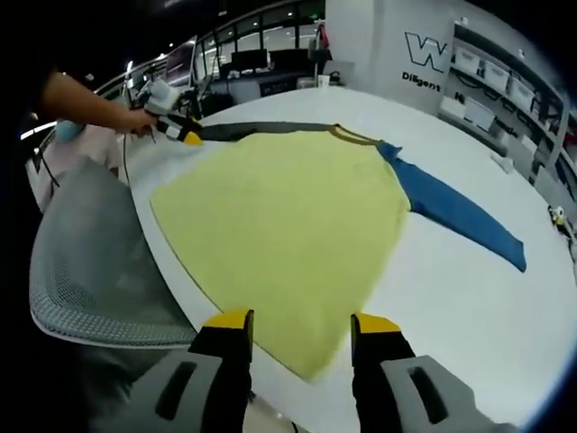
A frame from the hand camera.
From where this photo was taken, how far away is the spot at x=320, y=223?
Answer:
The spot at x=320, y=223 sits about 23.0 cm away.
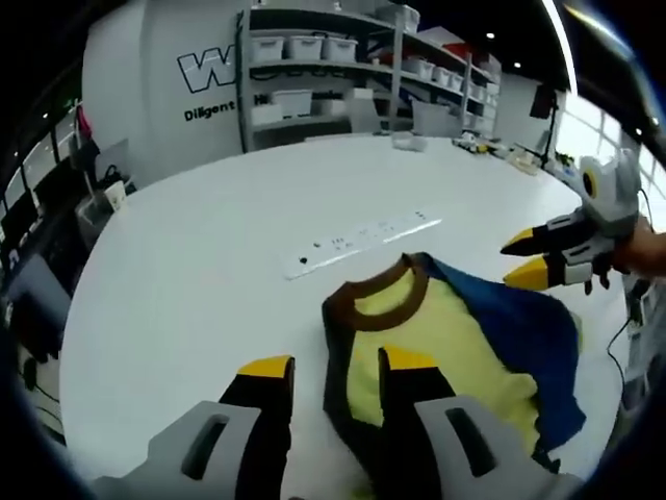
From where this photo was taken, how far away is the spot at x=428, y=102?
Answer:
The spot at x=428, y=102 sits about 284.1 cm away.
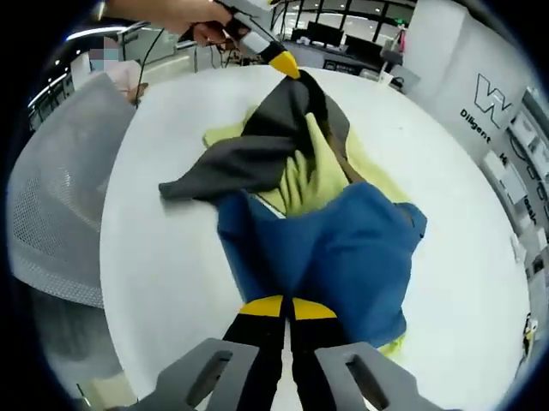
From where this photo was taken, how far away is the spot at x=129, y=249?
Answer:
The spot at x=129, y=249 sits about 12.4 cm away.
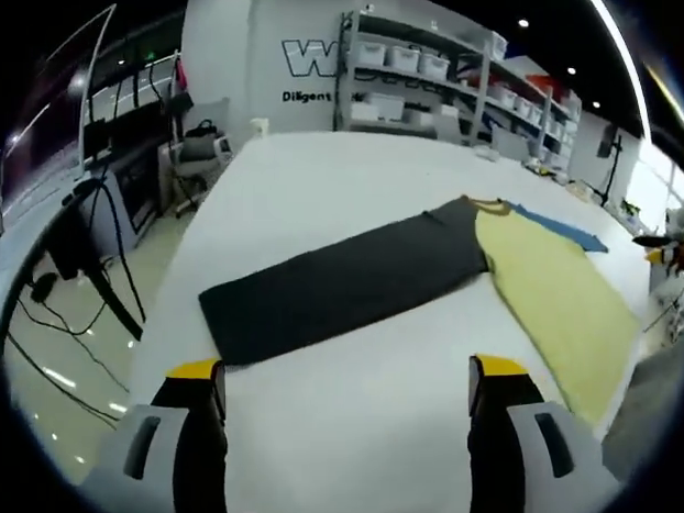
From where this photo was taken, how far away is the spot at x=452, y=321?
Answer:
The spot at x=452, y=321 sits about 19.3 cm away.
